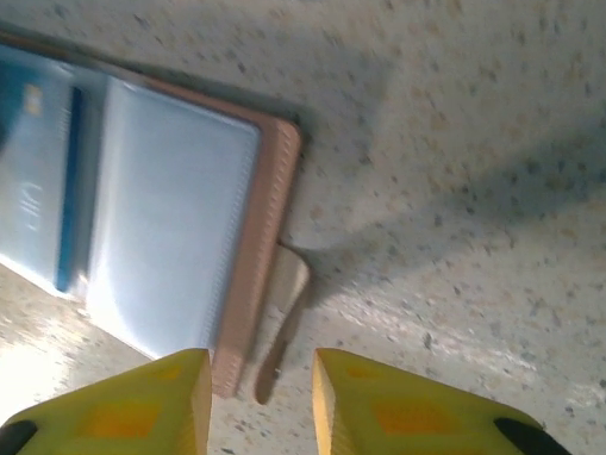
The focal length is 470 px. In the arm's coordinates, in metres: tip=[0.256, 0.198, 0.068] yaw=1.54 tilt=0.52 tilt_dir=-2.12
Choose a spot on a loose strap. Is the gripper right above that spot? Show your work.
Loose strap: at (282, 290)
Where the gripper would land: (346, 272)
Gap right in the image ≈ -0.021 m
Gap up in the image ≈ -0.010 m
Image right, in the arm's axes = (cos(yaw), sin(yaw)) = (cos(1.54), sin(1.54)) = (0.031, 1.000)
Image up, in the arm's axes = (-sin(yaw), cos(yaw)) = (-1.000, 0.031)
Move = gap right * image right + gap up * image up = -0.021 * (0.031, 1.000) + (-0.010) * (-1.000, 0.031) = (0.009, -0.021) m
Goal = tip + move = (0.256, 0.198) + (0.009, -0.021) = (0.265, 0.177) m
Length of the move = sqrt(0.009^2 + (-0.021)^2) = 0.023 m
Lined up (within 0.02 m)? 0.023 >= 0.02, so no
